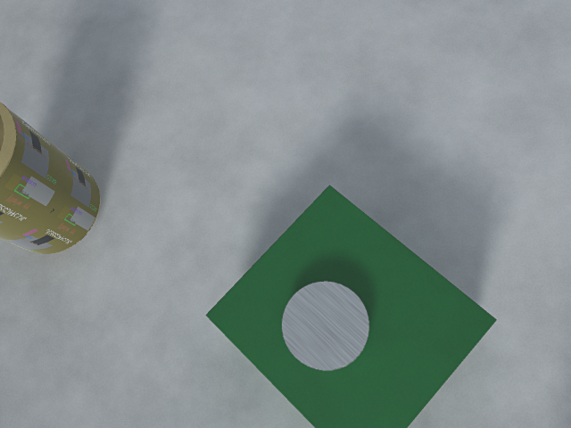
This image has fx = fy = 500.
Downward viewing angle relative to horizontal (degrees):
69
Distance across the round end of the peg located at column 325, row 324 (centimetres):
4.6
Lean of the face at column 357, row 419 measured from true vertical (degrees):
90
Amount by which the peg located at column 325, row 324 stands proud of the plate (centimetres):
1.1
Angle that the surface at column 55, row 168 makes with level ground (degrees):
90
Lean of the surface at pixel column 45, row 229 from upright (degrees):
0
